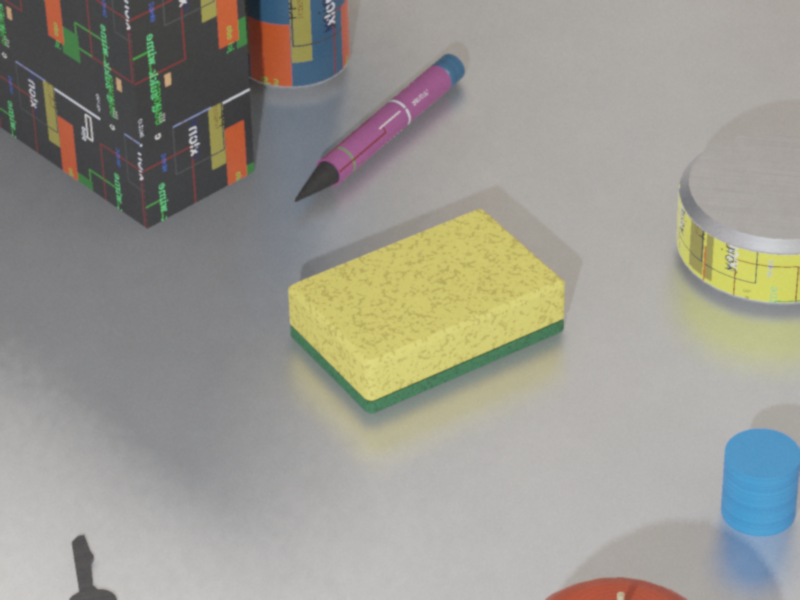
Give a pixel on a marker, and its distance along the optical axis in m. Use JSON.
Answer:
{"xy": [384, 125], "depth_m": 1.348}

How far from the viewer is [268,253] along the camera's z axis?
1.296 meters

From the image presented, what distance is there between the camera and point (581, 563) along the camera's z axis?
1.141m

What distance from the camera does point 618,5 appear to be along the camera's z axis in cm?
144.4

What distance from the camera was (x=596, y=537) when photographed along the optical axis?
1.152m

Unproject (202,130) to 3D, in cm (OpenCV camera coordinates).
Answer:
(-8.6, -7.3, 130.5)

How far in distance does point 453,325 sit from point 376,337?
0.032m

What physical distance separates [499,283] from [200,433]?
138 millimetres

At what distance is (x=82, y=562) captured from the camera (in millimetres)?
1142

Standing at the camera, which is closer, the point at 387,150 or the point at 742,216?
the point at 742,216

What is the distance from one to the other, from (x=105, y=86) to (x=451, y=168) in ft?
0.536

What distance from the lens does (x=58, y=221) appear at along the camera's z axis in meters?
1.316

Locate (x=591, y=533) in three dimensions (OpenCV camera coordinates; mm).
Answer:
(73, 90, 1154)

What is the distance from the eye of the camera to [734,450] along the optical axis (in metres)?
1.145

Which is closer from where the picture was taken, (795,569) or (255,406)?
(795,569)

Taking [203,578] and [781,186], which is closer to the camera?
[203,578]

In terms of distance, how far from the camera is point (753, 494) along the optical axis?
113.9cm

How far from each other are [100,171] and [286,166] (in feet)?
0.279
